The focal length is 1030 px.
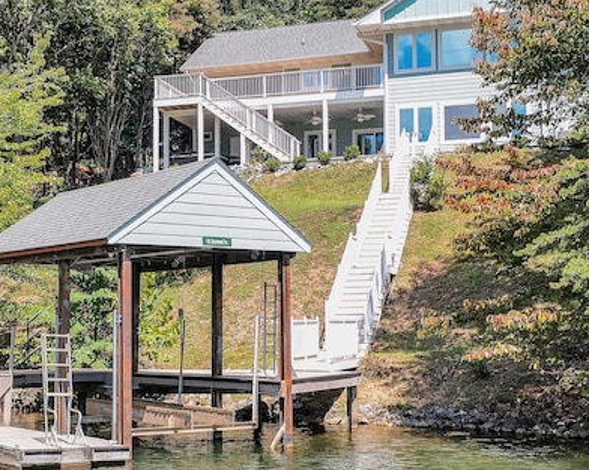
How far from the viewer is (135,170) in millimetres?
52998

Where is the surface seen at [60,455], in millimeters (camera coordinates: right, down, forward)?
(-3428, 3247, 15535)

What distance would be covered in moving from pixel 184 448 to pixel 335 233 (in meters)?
13.5

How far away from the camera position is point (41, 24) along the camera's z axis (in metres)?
40.8

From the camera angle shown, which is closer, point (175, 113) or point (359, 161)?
point (359, 161)

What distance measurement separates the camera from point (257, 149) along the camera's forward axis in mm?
42600

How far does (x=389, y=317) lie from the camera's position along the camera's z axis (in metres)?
25.4

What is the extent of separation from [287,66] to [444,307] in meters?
23.8

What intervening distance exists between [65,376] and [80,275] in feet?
19.2

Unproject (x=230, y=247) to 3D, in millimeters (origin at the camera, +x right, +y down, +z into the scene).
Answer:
(-1045, 195, 17023)

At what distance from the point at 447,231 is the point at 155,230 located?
576 inches

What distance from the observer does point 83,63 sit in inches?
1767

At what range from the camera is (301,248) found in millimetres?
17822

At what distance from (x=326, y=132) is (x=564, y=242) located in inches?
1031

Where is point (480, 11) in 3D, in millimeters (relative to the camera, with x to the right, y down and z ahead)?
(3526, -4261, 19215)

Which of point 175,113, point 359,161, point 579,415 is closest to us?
point 579,415

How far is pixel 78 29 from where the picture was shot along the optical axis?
42.0m

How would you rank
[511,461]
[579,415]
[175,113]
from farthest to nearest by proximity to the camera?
1. [175,113]
2. [579,415]
3. [511,461]

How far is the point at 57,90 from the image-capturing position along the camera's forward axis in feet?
119

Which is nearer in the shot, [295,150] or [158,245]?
[158,245]

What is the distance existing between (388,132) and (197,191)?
24459 millimetres

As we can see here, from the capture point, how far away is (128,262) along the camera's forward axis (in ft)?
53.8

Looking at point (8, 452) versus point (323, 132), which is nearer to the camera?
point (8, 452)
